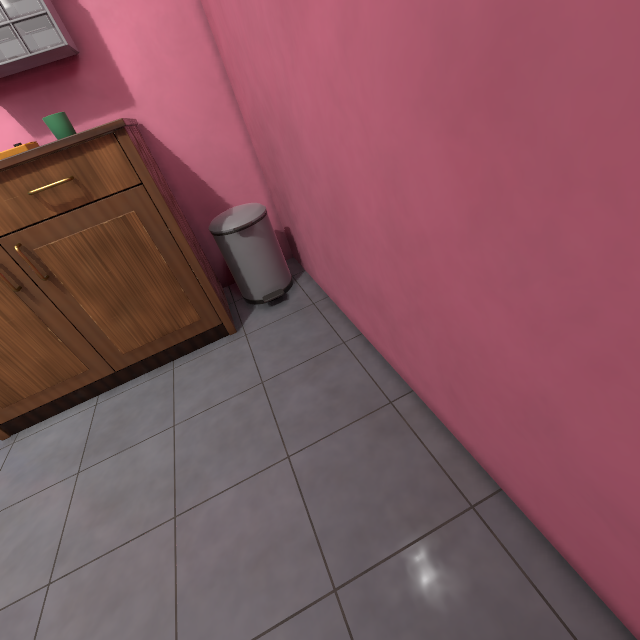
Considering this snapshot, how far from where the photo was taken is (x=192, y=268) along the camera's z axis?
118.9 centimetres

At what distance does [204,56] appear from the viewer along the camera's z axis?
1278 mm

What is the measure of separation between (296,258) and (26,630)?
148.8cm

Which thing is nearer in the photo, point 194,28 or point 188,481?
point 188,481

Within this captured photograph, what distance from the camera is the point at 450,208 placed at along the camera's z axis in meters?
0.44

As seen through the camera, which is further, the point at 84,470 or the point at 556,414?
the point at 84,470

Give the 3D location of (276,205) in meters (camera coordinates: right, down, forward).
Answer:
(-0.205, -0.539, 1.594)

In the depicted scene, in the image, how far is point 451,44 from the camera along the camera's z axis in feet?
1.08

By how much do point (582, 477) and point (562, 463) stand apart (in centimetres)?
2.7

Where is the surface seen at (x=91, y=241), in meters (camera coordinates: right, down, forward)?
(-0.703, -0.241, 1.042)

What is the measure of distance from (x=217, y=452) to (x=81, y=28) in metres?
1.45

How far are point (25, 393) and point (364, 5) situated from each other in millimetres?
1484

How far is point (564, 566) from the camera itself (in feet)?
1.81

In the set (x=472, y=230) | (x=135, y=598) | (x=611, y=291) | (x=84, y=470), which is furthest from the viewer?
(x=84, y=470)

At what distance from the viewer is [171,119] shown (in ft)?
4.37

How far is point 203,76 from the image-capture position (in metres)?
1.30

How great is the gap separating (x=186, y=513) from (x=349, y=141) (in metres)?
0.90

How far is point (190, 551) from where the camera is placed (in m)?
0.74

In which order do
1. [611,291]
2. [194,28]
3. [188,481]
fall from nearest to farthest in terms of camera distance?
[611,291]
[188,481]
[194,28]

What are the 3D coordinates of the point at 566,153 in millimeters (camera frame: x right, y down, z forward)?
(199, -135, 274)

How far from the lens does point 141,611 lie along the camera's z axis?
674mm

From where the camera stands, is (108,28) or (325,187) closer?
(325,187)

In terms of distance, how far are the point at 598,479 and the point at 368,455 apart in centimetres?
46.9
